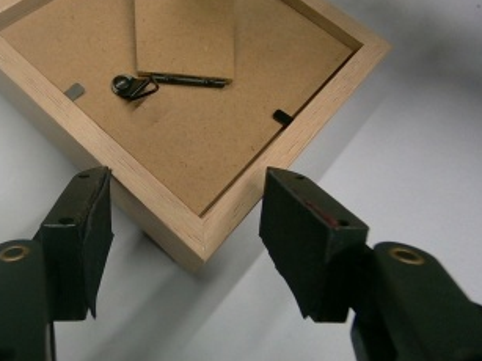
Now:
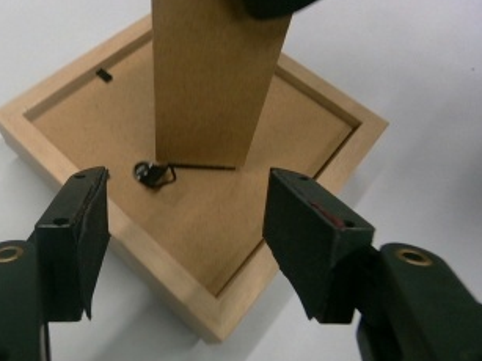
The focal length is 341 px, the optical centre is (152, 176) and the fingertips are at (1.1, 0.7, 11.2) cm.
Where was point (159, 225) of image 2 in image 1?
[139, 140]
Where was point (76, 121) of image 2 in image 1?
[49, 32]
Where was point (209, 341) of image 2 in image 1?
[187, 266]
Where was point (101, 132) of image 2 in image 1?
[76, 44]
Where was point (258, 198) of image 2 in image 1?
[248, 117]
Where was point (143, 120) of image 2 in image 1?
[123, 33]
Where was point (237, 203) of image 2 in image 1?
[226, 121]
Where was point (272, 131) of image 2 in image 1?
[265, 50]
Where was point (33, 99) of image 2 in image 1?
out of view
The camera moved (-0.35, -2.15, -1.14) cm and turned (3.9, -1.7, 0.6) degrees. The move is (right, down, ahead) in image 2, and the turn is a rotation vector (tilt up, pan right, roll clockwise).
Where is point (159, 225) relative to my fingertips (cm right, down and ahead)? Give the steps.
In image 1: (139, 140)
Lens distortion: small
Without the rotation = (139, 140) rotated by (-3.9, 1.7, -0.6) degrees = (149, 163)
Parallax in y = 163 − 225 = -62 px
Pixels from centre = 163 − 176 = -13 px
Depth = (focal length × move down − pixels from centre × move ahead) / parallax = (341 × (-2.15) − (-13) × (-1.14)) / (-62) = (-733.15 − 14.82) / (-62) = -747.97 / (-62) = 12.1 cm
Right of the camera = (x − centre x) × depth / focal length = (159 − 152) × 12.1 / 341 = 0.2 cm
Down from the camera = (y − centre y) × depth / focal length = (225 − 176) × 12.1 / 341 = 1.7 cm
From the fingertips = (right, down, depth) − fingertips = (0.2, 1.7, 12.1) − (1.1, 0.7, 11.2) = (-0.9, 1.0, 0.9) cm
Would the fingertips close on that exact spot? maybe
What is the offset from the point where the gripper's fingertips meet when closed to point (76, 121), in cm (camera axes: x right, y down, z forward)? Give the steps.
In image 1: (49, 32)
Lens distortion: small
Without the rotation = (49, 32) rotated by (-3.9, 1.7, -0.6) degrees = (61, 61)
Parallax in y = 61 − 121 = -60 px
Pixels from centre = 61 − 176 = -115 px
Depth = (focal length × move down − pixels from centre × move ahead) / parallax = (341 × (-2.15) − (-115) × (-1.14)) / (-60) = (-733.15 − 131.1) / (-60) = -864.25 / (-60) = 14.4 cm
Right of the camera = (x − centre x) × depth / focal length = (76 − 152) × 14.4 / 341 = -3.2 cm
Down from the camera = (y − centre y) × depth / focal length = (121 − 176) × 14.4 / 341 = -2.3 cm
From the fingertips = (right, down, depth) − fingertips = (-3.2, -2.3, 14.4) − (1.1, 0.7, 11.2) = (-4.3, -3.0, 3.2) cm
Would the fingertips close on that exact spot? no
